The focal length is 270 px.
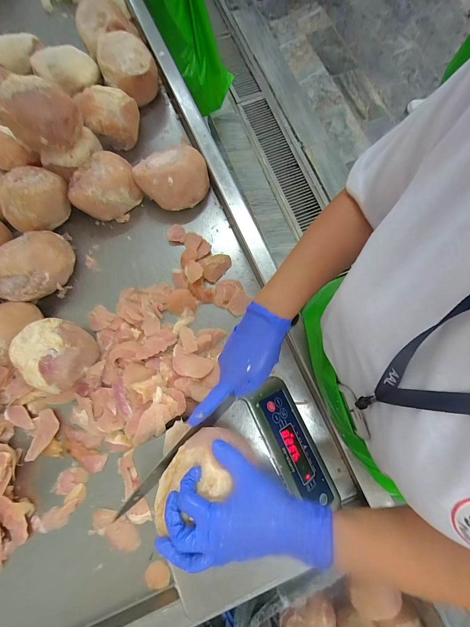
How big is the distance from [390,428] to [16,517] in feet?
2.023

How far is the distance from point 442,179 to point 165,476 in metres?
0.405

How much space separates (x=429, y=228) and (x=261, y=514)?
0.298 metres

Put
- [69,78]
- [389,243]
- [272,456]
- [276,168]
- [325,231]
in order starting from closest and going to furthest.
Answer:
[389,243], [325,231], [272,456], [69,78], [276,168]

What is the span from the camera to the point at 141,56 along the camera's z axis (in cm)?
61.3

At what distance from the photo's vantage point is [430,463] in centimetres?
19.9

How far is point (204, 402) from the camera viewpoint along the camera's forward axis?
14.02 inches

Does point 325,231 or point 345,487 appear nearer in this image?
point 325,231

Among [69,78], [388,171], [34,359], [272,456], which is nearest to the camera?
[388,171]

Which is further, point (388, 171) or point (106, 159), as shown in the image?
point (106, 159)

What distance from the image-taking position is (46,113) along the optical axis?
1.552 ft

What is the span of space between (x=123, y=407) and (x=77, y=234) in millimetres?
402

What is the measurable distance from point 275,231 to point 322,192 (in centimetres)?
38.2

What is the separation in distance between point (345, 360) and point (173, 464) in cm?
24.4

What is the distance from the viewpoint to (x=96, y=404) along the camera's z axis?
50.7cm

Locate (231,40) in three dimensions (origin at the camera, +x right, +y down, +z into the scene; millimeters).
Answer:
(-26, -2040, 2030)

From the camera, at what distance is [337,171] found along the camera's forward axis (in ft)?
5.132

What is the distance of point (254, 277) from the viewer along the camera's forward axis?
1.776 ft

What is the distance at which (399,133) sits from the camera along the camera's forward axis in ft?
0.885

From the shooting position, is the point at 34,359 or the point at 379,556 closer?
the point at 379,556

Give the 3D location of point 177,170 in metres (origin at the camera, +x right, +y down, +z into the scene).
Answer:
(-0.112, -0.276, 0.525)

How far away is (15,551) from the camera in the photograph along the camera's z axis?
0.471 meters

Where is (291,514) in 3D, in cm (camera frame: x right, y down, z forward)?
(5.6, 20.0, 27.1)
